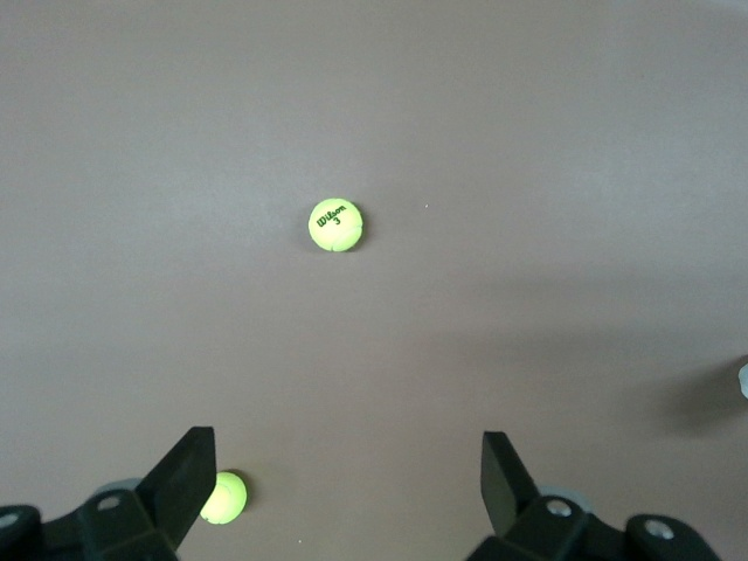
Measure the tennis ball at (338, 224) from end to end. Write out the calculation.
Physical size: about 6.6 cm
Endpoints: (309, 224), (361, 224)
Apparent size = 361 - 309 = 52 px
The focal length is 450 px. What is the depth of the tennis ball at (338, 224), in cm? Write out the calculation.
Depth = focal length * physical size / apparent size = 450 * 6.6 / 52 = 57.1 cm
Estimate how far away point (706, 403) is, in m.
0.625
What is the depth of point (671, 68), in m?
0.577
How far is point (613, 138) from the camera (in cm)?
59.0
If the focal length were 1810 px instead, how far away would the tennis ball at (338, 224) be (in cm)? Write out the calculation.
Depth = focal length * physical size / apparent size = 1810 * 6.6 / 52 = 229.7 cm
